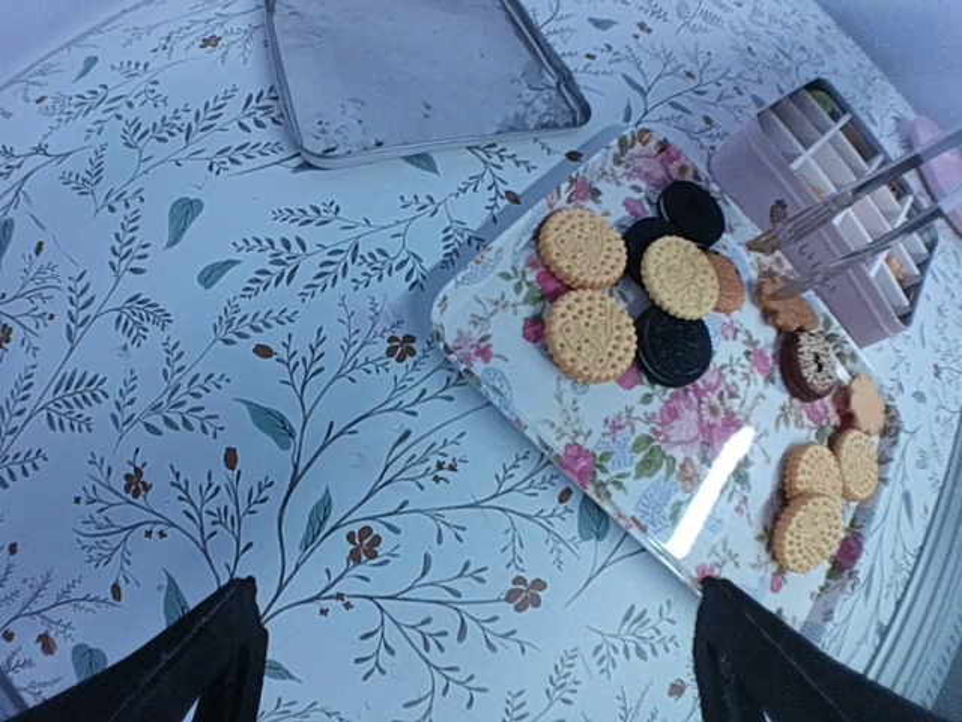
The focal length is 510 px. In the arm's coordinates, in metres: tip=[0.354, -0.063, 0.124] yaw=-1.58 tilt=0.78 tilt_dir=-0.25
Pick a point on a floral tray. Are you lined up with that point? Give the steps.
Floral tray: pixel (680, 462)
Going straight down, the gripper lands at: (413, 558)
Offset right in the image: about 0.135 m
Offset up in the image: about 0.042 m
Image right, in the arm's axes = (cos(yaw), sin(yaw)) = (cos(-1.58), sin(-1.58)) = (-0.009, -1.000)
Image up, in the arm's axes = (-sin(yaw), cos(yaw)) = (1.000, -0.009)
Move = offset right * image right + offset up * image up = 0.135 * (-0.009, -1.000) + 0.042 * (1.000, -0.009) = (0.041, -0.135) m
Target = tip + move = (0.354, -0.063) + (0.041, -0.135) = (0.395, -0.198) m
Length of the move = sqrt(0.041^2 + (-0.135)^2) = 0.141 m
Lined up (within 0.02 m)? 0.141 >= 0.02, so no
